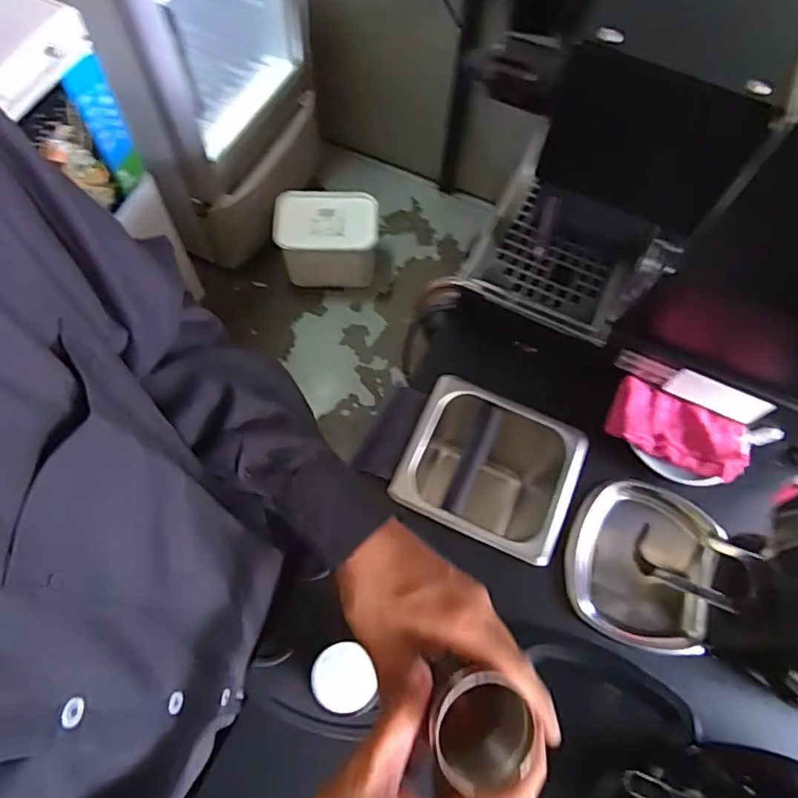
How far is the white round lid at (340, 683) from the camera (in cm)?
50.2
